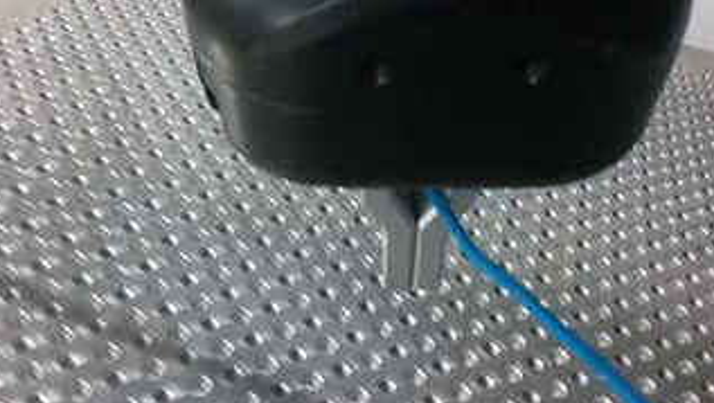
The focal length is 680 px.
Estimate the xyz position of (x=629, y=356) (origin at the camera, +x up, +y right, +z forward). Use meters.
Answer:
(-0.074, 0.130, 0.325)

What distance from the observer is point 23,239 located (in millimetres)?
315

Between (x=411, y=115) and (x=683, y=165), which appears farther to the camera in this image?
(x=683, y=165)

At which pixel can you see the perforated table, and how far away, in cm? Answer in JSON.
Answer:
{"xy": [97, 282], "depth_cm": 30.3}

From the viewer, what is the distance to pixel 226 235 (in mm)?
342

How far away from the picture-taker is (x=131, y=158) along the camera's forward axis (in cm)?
37.8

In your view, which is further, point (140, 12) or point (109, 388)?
point (140, 12)

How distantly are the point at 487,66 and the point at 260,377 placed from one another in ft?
0.712

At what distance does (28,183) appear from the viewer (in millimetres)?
346

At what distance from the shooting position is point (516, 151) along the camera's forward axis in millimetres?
98

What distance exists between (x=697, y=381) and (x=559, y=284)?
0.077 m

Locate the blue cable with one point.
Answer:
[539, 320]

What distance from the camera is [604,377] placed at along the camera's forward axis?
0.299 m

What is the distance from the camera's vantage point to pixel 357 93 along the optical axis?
0.091 metres

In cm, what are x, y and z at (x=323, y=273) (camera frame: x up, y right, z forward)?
(-3.5, -1.6, 33.2)

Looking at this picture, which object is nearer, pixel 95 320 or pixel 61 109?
pixel 95 320

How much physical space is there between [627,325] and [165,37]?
1.179 feet

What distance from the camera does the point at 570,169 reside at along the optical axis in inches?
3.97

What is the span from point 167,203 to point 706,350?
11.02 inches
